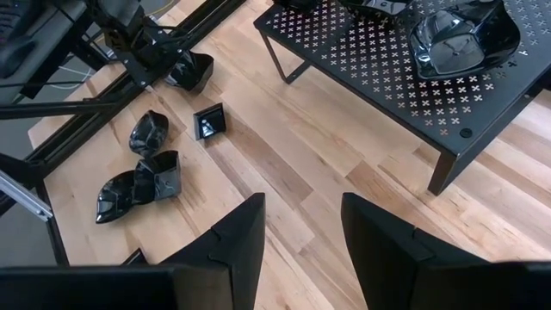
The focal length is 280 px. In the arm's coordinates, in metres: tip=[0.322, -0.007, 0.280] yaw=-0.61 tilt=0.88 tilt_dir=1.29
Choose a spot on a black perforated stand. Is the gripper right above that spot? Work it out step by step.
Black perforated stand: pixel (456, 111)
Going straight down, the gripper lands at: (372, 263)
Error right in the picture ≈ 0.106 m
Error up in the picture ≈ 0.121 m
Picture right, in the arm's axes = (cos(yaw), sin(yaw)) = (cos(-0.61), sin(-0.61)) = (0.820, -0.573)
Picture up, in the arm's axes = (-sin(yaw), cos(yaw)) = (0.573, 0.820)
Move = error right × picture right + error up × picture up = 0.106 × (0.820, -0.573) + 0.121 × (0.573, 0.820) = (0.156, 0.038) m
New position = tip + move = (0.322, -0.007) + (0.156, 0.038) = (0.478, 0.031) m
Distance to move = √(0.156² + 0.038²) = 0.161 m
Lined up (within 0.02 m)? 0.161 ≥ 0.02, so no
